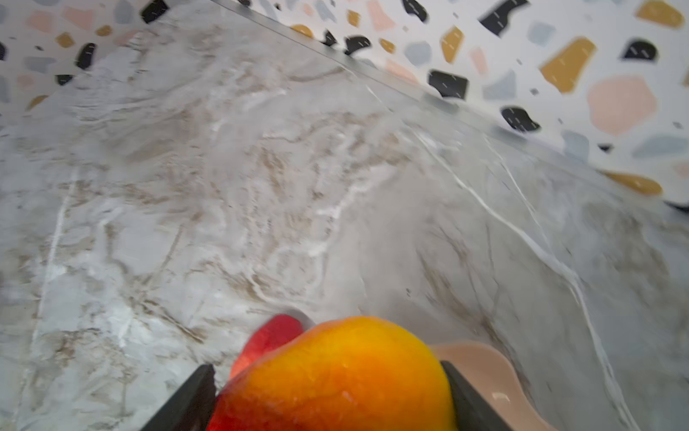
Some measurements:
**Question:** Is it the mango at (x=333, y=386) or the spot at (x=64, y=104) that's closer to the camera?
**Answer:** the mango at (x=333, y=386)

